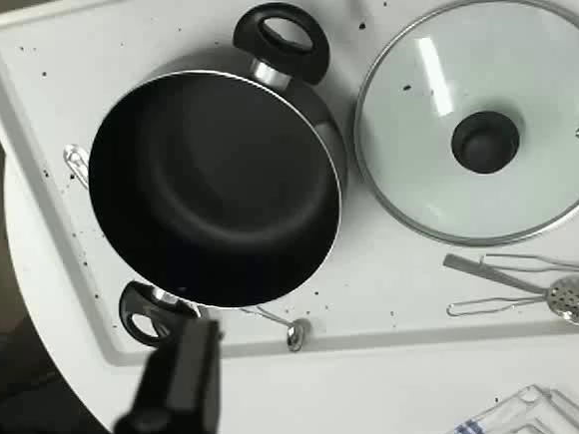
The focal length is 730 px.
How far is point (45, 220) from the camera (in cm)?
83.7
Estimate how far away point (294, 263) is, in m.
0.772
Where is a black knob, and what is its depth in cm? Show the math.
Position in the image: (484, 137)
Edges: (451, 142), (519, 142)
Span in pixels = 519 - 451 = 68 px
Real span: about 5.9 cm
Distance from the camera = focal length * real span / span in pixels = 730 * 5.9 / 68 = 63.3 cm
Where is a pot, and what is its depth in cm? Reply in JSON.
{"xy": [219, 162], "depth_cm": 78.4}
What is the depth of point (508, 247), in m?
0.768
